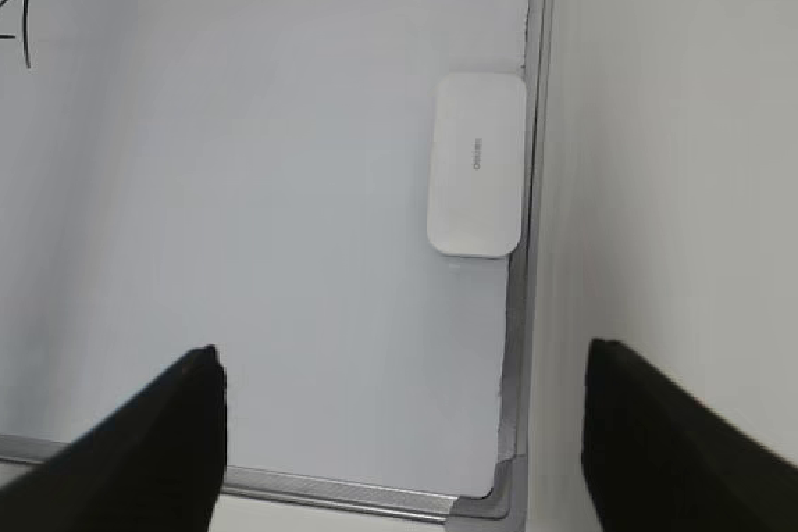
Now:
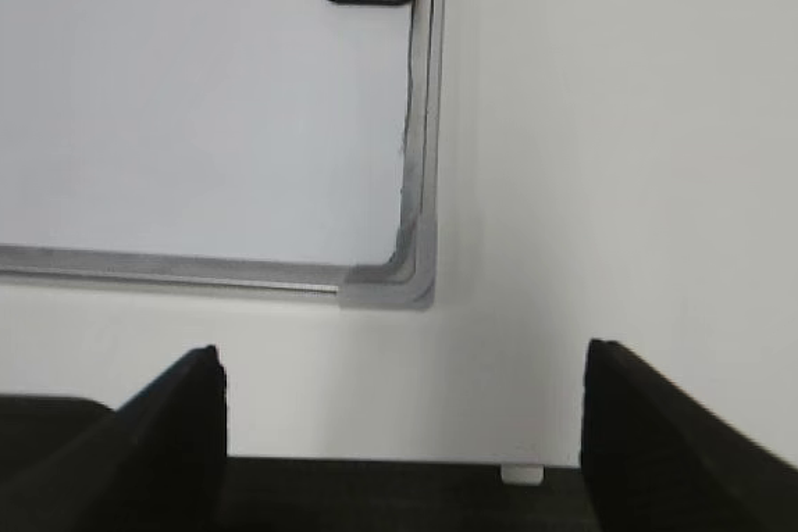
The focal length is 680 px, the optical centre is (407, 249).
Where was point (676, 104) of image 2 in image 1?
[741, 356]
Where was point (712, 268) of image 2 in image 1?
hidden
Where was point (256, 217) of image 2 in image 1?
[381, 448]
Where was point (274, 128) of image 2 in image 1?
[395, 367]
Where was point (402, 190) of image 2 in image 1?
[499, 432]
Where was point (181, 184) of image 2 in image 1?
[322, 415]
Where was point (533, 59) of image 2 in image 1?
[614, 306]
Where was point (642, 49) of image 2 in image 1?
[713, 300]
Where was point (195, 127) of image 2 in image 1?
[333, 363]
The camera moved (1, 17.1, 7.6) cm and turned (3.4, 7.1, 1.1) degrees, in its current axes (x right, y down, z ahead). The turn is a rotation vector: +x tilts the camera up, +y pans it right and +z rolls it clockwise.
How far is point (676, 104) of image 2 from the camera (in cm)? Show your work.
Match in image 1: (741, 356)
Lens distortion: small
Without the rotation = (741, 356) rotated by (-3.4, -7.1, -1.1) degrees = (647, 386)
Disparity in y = 386 - 104 = 282 px
Pixels from centre = 386 - 249 = 137 px
Depth = (focal length × move down - pixels from centre × move ahead) / disparity = (680 × 17.1 - 137 × 7.6) / 282 = (11628 - 1041.2) / 282 = 10586.8 / 282 = 37.5 cm
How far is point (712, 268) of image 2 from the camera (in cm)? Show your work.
Match in image 1: hidden, so can't triangulate
Estimated depth ≈ 34.9 cm
